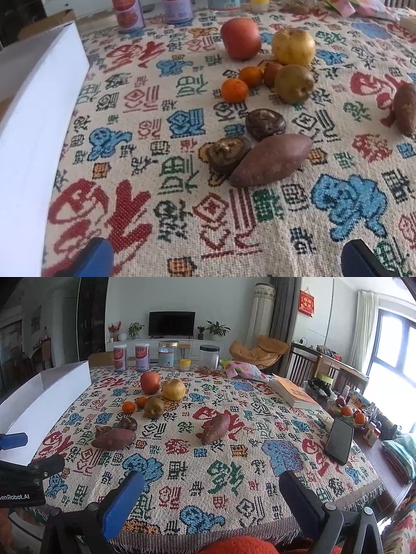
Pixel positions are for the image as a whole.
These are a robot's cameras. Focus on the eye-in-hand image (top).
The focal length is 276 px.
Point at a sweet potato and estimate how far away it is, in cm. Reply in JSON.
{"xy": [272, 159], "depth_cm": 23.3}
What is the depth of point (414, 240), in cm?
19.7
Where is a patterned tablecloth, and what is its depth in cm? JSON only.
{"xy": [274, 259], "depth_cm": 20.3}
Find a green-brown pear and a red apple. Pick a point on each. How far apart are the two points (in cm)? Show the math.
Green-brown pear: at (294, 83), depth ≈ 30.6 cm
Red apple: at (240, 37), depth ≈ 37.5 cm
Gap in the image plane ≈ 10.8 cm
Depth gap = 37.5 - 30.6 = 6.9 cm
Total distance = √(gap in the image plane² + depth gap²) = √(10.8² + 6.9²) = 12.8 cm
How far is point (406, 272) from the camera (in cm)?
17.9
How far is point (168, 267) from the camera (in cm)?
20.6
